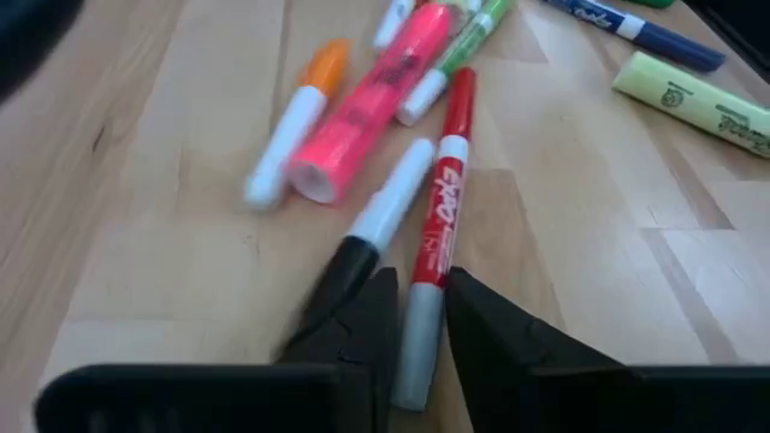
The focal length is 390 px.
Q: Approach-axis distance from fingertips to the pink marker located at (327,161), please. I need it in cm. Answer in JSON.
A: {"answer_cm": 1.6}
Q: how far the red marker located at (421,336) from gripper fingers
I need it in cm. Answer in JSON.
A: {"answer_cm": 1.5}
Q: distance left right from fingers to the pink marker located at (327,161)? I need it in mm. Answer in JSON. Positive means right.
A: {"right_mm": -28}
